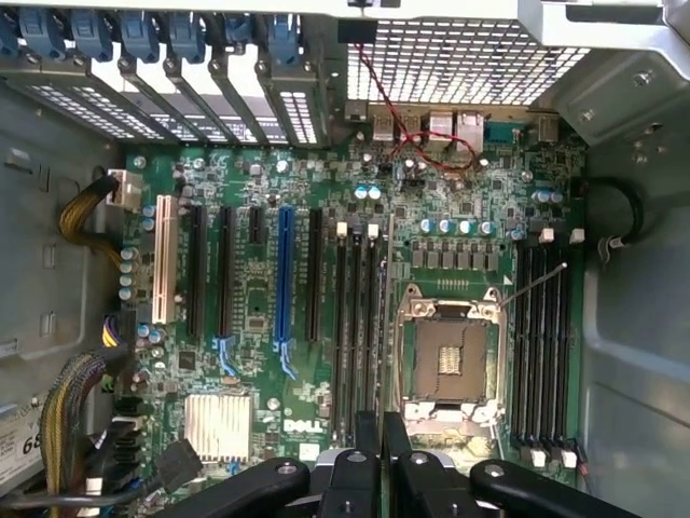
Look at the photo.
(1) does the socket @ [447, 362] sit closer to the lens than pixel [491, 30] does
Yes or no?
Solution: No.
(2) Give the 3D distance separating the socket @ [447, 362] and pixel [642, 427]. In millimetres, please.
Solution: 114 millimetres.
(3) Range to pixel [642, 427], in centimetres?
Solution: 23.4 centimetres.
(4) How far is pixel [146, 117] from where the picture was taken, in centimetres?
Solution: 24.4 centimetres.
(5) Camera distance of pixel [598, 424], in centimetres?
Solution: 27.3 centimetres.
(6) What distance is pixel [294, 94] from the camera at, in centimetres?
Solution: 20.3 centimetres.
